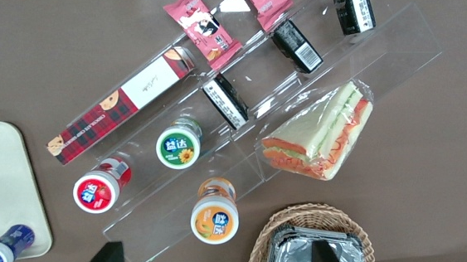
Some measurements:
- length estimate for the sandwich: 0.14 m
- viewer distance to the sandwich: 0.33 m
